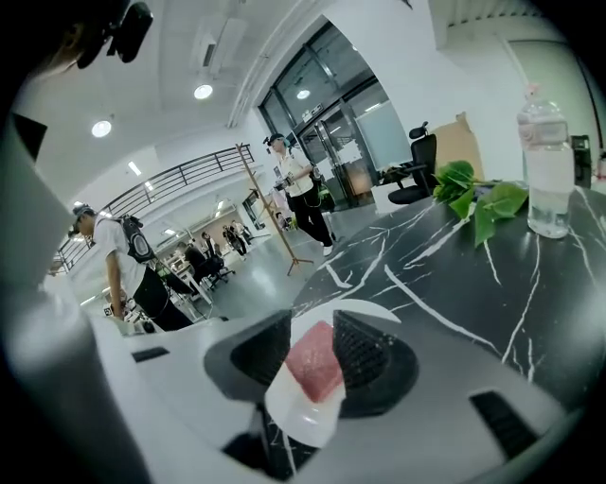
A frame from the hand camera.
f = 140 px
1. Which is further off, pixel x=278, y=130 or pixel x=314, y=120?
Pixel x=278, y=130
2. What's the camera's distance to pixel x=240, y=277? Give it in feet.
8.9 feet
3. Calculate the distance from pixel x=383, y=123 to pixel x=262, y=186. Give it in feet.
15.4 feet
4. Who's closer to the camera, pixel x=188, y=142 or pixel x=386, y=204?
Pixel x=386, y=204
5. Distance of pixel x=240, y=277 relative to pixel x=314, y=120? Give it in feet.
13.5 feet
